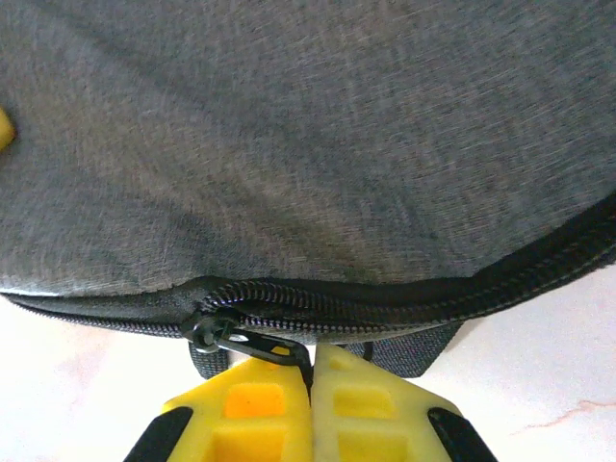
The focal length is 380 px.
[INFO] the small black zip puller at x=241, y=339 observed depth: 9.0 centimetres
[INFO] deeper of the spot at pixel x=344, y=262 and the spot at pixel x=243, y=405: the spot at pixel x=344, y=262
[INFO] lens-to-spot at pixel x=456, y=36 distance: 11.8 centimetres
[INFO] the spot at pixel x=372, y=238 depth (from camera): 10.2 centimetres
